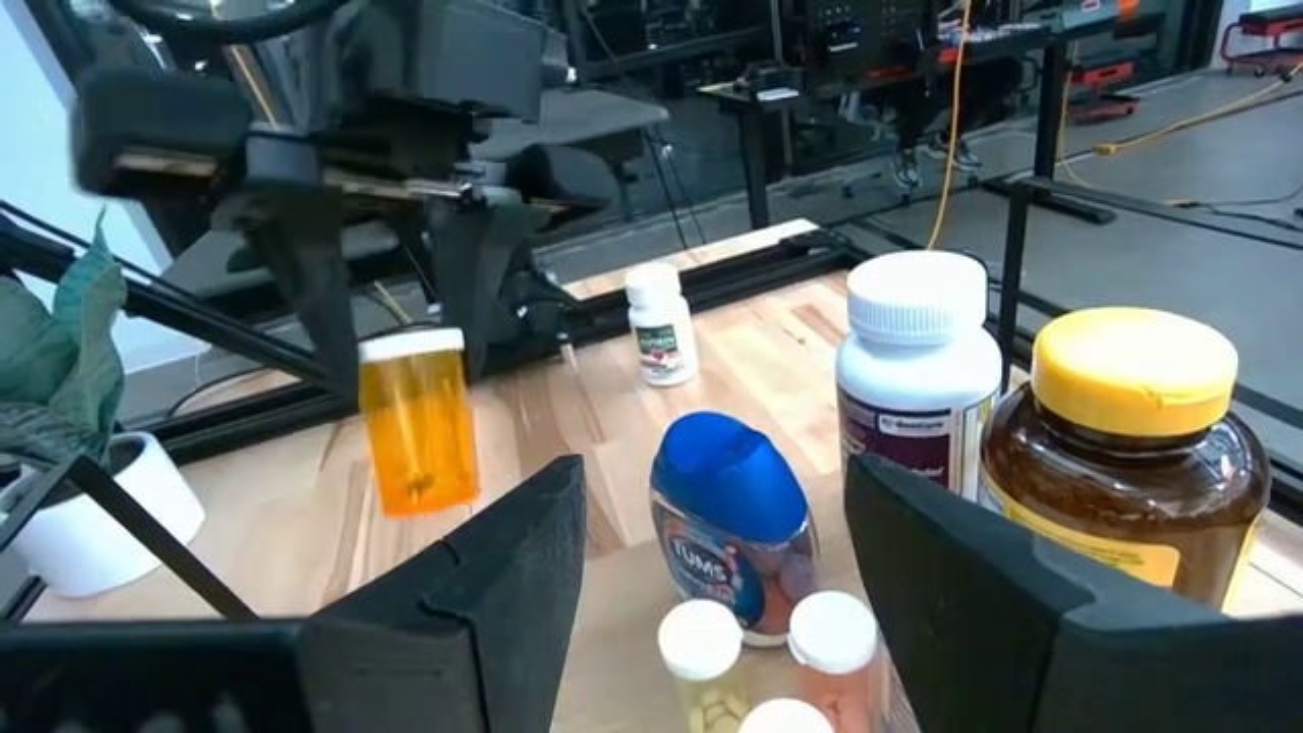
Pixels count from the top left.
Query: Does dragging the white bottle at (x=921, y=365) leftward take it away from the middle of the image?
Result: no
Query: Cutting the photo along a vertical line between the yellow cap at (x=1132, y=367) and the blue-capped bottle at (x=729, y=510), which half, right or left, would the yellow cap at (x=1132, y=367) end up in?
Result: right
Query: If the blue-capped bottle at (x=729, y=510) drifted to the left in the image, would it gain clearance from the yellow cap at (x=1132, y=367)?
Result: yes
Query: If the frame stays fixed, which way must the picture move to put the white bottle at (x=921, y=365) in the centre, right or left?
Result: left
